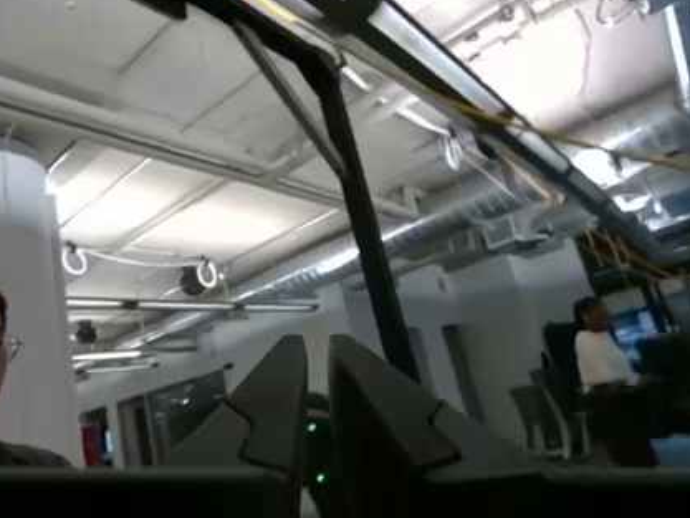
<question>Out of the spot at pixel (419, 186) and the spot at pixel (525, 300), which one is the farther away?</question>
<answer>The spot at pixel (525, 300).</answer>
<question>Roughly how much farther back than the spot at pixel (573, 187) is the spot at pixel (328, 290)?</question>
<answer>2.22 metres.</answer>
<question>what depth is the spot at pixel (129, 288) at</question>
<answer>5.20 metres.</answer>
<question>Tell me which of the spot at pixel (315, 184) and the spot at pixel (545, 356) sits nearer to the lens.</question>
<answer>The spot at pixel (315, 184).</answer>
<question>Report the point-to-point distance between the spot at pixel (525, 300) and the spot at pixel (315, 184).</question>
<answer>2.80 metres.</answer>
